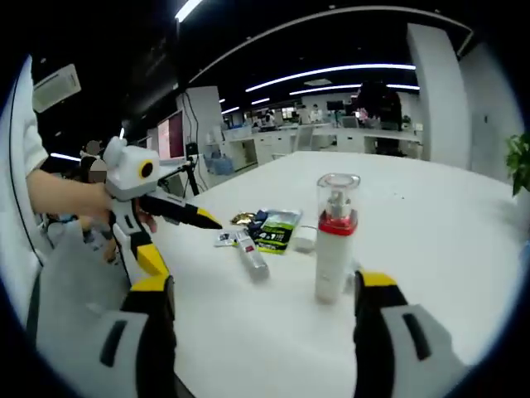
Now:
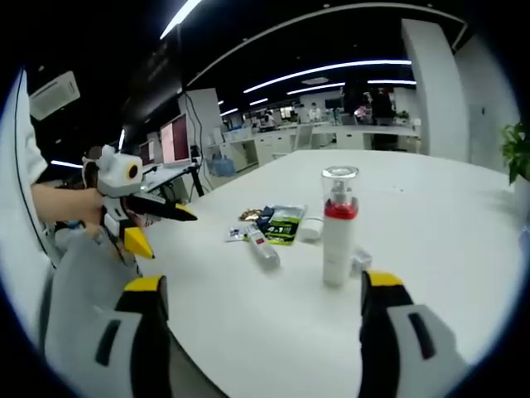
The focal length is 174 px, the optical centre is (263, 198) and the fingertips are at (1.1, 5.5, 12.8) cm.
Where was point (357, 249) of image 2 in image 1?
[353, 264]
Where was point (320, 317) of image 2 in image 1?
[310, 336]
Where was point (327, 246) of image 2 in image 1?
[321, 261]
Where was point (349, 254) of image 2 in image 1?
[345, 270]
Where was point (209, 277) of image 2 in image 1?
[195, 284]
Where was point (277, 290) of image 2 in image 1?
[267, 303]
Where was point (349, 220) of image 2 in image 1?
[346, 237]
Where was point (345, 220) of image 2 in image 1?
[342, 236]
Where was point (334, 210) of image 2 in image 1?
[330, 224]
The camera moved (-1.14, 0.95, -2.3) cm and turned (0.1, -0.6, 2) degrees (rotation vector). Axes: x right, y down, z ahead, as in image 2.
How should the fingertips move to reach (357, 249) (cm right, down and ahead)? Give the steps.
Same point in image 1: (353, 264)
Lens distortion: too large to triangulate
Estimated depth: about 24.0 cm
Right of the camera: about 15.1 cm
Down from the camera: about 8.3 cm
From the fingertips = (right, down, depth) - fingertips = (15.1, 8.3, 24.0) - (1.1, 5.5, 12.8) = (14.0, 2.8, 11.2) cm
Would closing now pinch that exact spot? no
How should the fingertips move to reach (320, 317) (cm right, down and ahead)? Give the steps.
Same point in image 1: (310, 336)
Lens distortion: too large to triangulate
Estimated depth: about 17.6 cm
Right of the camera: about 7.4 cm
Down from the camera: about 15.5 cm
From the fingertips = (right, down, depth) - fingertips = (7.4, 15.5, 17.6) - (1.1, 5.5, 12.8) = (6.3, 10.0, 4.8) cm
Would closing now pinch that exact spot? no
